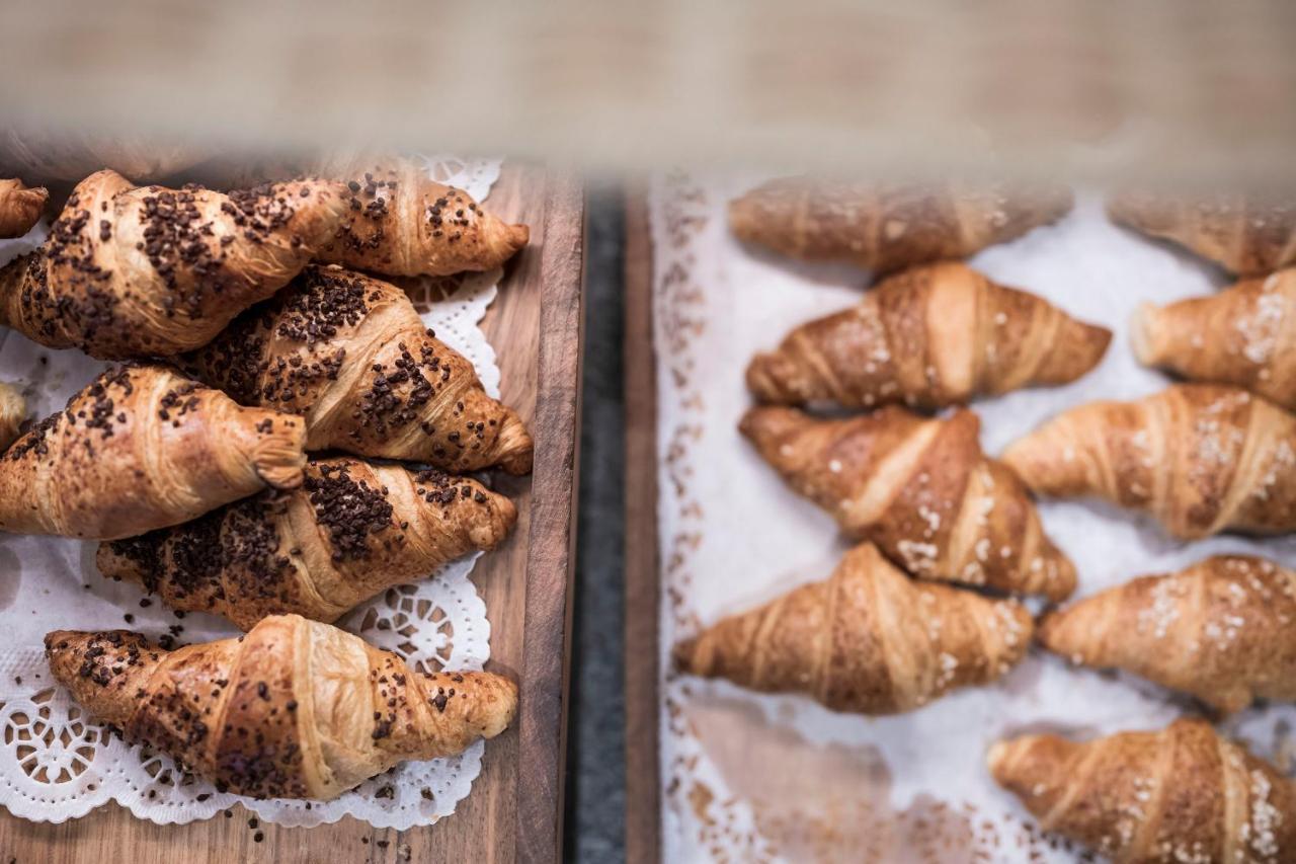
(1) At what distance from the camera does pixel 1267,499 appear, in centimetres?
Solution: Around 50.8 centimetres.
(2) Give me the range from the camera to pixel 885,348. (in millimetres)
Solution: 524 millimetres, roughly.
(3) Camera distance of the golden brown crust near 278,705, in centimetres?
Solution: Roughly 40.4 centimetres from the viewpoint.
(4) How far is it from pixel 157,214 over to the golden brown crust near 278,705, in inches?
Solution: My estimate is 5.7 inches.
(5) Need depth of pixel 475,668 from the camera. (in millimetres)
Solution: 437 millimetres from the camera.
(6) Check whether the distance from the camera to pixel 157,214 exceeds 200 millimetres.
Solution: yes
